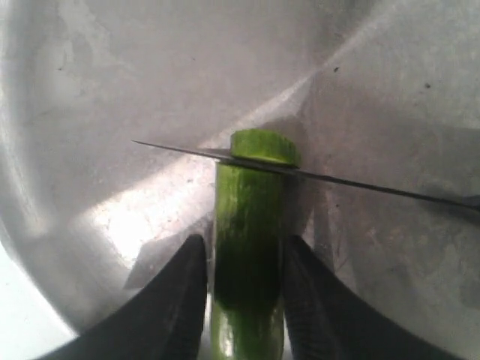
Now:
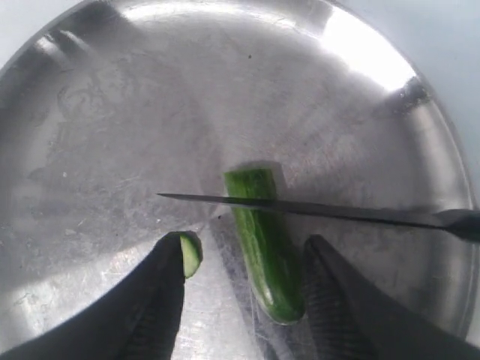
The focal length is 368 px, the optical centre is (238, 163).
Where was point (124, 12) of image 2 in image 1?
out of view
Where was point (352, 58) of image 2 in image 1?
out of view
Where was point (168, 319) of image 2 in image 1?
on the gripper
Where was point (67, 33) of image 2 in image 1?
out of view
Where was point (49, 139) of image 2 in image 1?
out of view
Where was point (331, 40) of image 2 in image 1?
out of view
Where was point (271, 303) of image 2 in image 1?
moved
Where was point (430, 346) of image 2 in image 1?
on the gripper
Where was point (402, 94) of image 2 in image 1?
out of view
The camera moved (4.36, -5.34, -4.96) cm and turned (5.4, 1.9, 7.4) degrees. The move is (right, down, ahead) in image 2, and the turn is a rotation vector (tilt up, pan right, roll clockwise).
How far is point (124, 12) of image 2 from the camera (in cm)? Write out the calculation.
In image 1: out of view, so can't triangulate
Estimated depth ~ 20.8 cm
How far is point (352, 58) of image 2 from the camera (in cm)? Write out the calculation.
In image 1: out of view, so can't triangulate
Estimated depth ~ 19.9 cm
